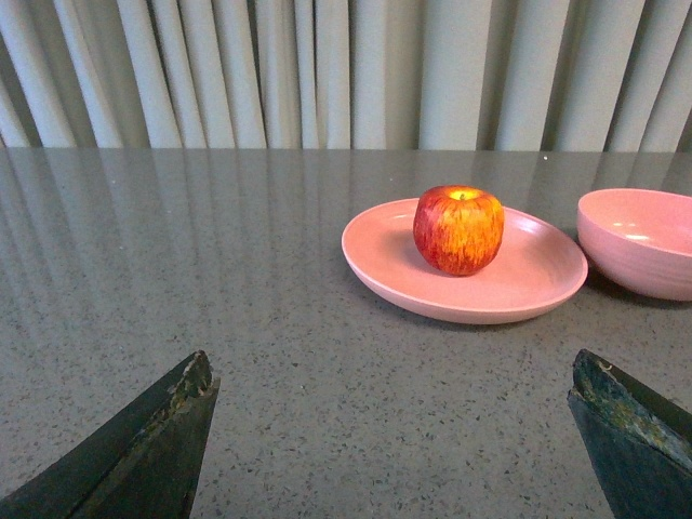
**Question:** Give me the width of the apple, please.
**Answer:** 69 millimeters.

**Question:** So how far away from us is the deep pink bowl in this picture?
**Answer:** 393 millimeters.

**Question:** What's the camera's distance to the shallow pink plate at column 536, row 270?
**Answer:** 355 millimeters.

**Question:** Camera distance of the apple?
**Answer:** 318 millimeters.

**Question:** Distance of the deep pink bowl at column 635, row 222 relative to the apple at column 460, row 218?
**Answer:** 197 millimeters.

